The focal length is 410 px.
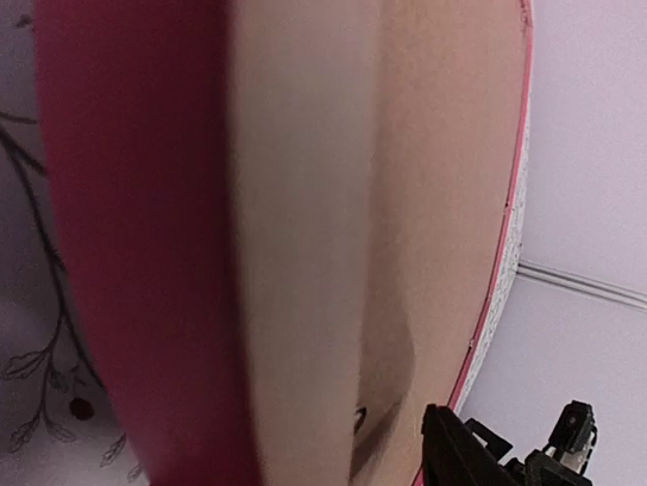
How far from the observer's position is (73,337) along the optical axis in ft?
0.256

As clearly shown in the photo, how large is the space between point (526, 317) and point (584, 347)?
0.517ft

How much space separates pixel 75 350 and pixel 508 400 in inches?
34.09

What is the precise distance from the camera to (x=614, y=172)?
1.757 ft

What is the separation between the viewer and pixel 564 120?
0.516 metres

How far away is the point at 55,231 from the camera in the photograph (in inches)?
2.74

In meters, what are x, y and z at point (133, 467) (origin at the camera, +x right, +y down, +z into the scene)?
(-0.057, 0.067, 0.100)

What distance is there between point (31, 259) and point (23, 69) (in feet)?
0.119

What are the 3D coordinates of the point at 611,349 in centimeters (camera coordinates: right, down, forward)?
(64.1, 24.8, 72.7)

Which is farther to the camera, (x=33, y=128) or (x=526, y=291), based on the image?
(x=526, y=291)

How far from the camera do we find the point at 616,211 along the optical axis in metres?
0.598

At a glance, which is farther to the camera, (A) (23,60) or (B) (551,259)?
(B) (551,259)

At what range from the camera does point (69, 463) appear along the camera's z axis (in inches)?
3.18

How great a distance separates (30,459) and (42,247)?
5.4 centimetres

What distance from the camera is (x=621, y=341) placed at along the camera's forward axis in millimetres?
727

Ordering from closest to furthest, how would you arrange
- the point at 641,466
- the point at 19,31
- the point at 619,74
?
the point at 19,31, the point at 619,74, the point at 641,466

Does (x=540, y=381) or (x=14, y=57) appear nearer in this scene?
(x=14, y=57)

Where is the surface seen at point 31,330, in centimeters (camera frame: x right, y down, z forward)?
(-6.1, 1.9, 6.9)

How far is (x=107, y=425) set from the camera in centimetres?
8.9

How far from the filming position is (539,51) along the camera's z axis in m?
0.448

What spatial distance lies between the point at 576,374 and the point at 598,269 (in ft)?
0.779

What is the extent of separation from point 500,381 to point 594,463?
0.930 feet

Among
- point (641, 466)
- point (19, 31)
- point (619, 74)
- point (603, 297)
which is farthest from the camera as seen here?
point (603, 297)
